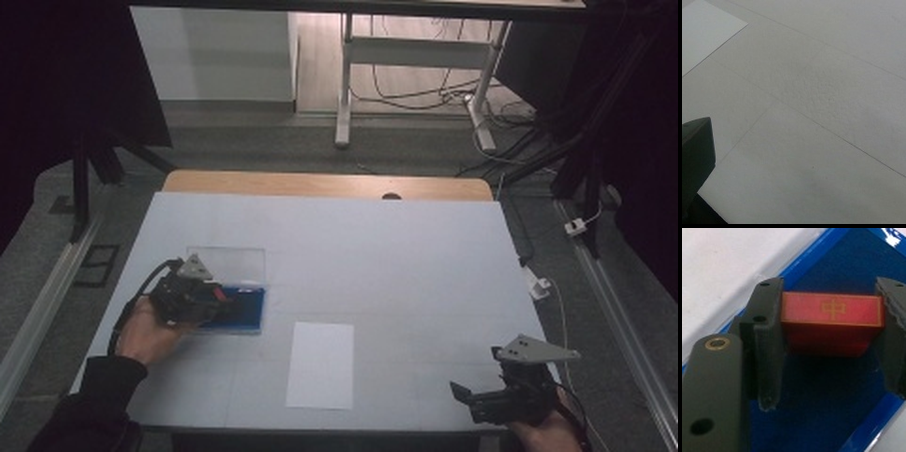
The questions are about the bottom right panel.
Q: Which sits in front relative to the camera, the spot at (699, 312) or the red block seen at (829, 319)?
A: That would be the red block seen at (829, 319).
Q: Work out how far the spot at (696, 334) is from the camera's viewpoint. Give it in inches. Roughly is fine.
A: 6 in.
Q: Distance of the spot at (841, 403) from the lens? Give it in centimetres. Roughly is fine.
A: About 12 cm.
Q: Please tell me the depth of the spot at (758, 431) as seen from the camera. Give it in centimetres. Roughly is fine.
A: Maybe 12 cm.
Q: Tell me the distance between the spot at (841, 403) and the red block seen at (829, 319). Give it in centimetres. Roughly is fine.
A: 4 cm or so.
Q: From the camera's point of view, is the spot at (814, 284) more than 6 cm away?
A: Yes.
